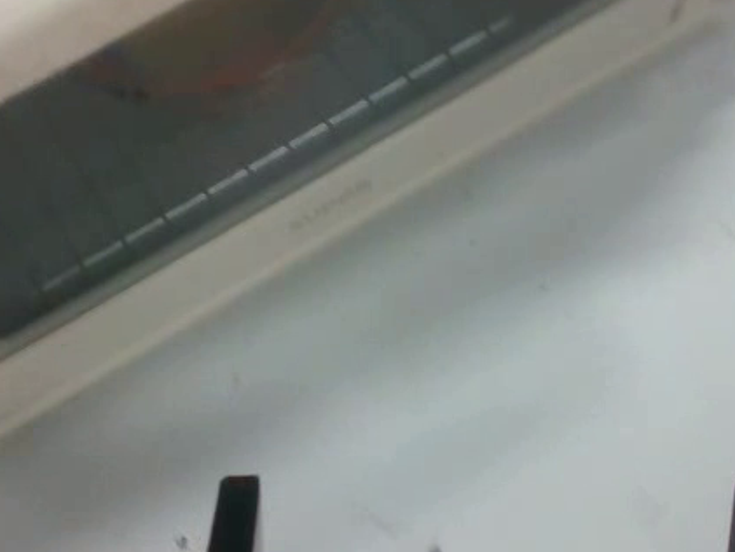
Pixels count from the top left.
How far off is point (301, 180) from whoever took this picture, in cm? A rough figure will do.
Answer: 47 centimeters
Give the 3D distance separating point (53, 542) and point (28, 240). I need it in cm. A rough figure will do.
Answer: 16 centimeters
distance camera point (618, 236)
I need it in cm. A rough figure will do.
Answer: 53 centimeters
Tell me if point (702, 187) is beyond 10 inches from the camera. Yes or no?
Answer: yes
